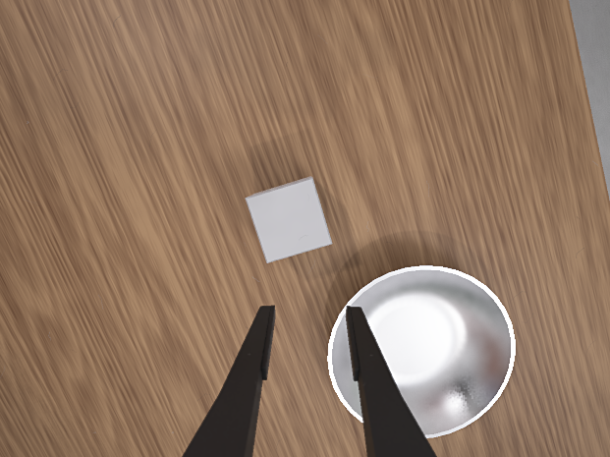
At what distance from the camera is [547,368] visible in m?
0.289

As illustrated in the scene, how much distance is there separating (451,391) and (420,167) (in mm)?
186

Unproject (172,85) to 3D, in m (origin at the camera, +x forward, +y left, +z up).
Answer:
(0.251, 0.099, 0.107)

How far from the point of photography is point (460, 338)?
280mm

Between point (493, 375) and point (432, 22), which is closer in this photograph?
point (432, 22)

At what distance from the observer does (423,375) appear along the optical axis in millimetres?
286

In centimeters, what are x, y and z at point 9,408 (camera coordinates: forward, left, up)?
(29.7, 25.8, -15.7)

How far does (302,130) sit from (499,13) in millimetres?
164

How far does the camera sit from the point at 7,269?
27.5 cm

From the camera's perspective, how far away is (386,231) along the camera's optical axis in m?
0.269

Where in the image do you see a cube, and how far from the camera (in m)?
[289, 219], 0.221 m

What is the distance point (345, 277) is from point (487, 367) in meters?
0.133

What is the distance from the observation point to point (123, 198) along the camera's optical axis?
0.870ft

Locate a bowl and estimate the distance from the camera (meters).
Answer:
[431, 345], 0.282 meters

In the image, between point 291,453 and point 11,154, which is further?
point 291,453

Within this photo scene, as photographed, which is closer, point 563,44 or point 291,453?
point 563,44

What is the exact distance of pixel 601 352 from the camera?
287mm

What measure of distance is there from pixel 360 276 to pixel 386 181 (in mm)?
79

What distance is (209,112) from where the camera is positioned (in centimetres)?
25.4
